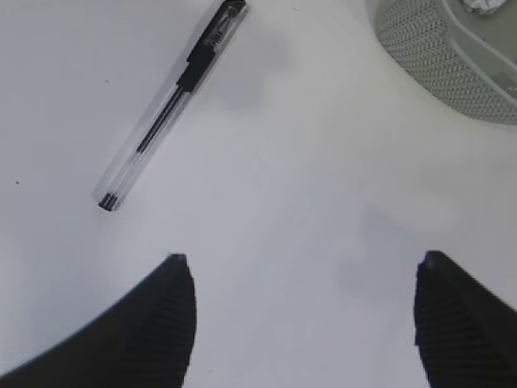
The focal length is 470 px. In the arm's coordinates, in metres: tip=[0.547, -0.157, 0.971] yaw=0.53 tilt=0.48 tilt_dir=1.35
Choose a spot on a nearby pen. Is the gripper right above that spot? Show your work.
Nearby pen: at (170, 102)
Going straight down, the gripper lands at: (198, 187)
Gap right in the picture ≈ -0.016 m
Gap up in the picture ≈ 0.052 m
Picture right, in the arm's axes = (cos(yaw), sin(yaw)) = (cos(0.53), sin(0.53)) = (0.863, 0.506)
Picture up, in the arm's axes = (-sin(yaw), cos(yaw)) = (-0.506, 0.863)
Move = gap right × picture right + gap up × picture up = -0.016 × (0.863, 0.506) + 0.052 × (-0.506, 0.863) = (-0.040, 0.037) m
Target = tip + move = (0.547, -0.157) + (-0.040, 0.037) = (0.507, -0.120) m
Length of the move = √((-0.040)² + 0.037²) = 0.054 m
Lined up (within 0.02 m)? 0.054 ≥ 0.02, so no
